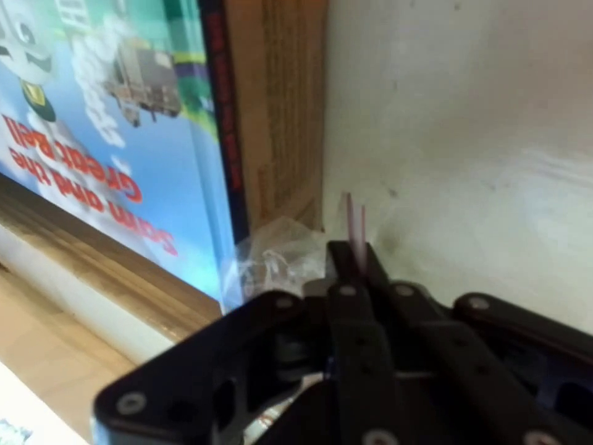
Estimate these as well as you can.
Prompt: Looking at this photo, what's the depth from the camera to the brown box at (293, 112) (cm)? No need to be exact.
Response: 16

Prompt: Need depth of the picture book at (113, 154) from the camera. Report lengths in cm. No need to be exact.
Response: 18

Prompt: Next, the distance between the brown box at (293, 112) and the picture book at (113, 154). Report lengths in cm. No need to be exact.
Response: 8

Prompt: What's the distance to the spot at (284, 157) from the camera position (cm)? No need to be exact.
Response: 17

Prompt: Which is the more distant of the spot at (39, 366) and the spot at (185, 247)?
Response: spot at (39, 366)

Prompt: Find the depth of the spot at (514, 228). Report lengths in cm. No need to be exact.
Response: 17

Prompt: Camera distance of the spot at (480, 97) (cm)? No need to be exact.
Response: 15

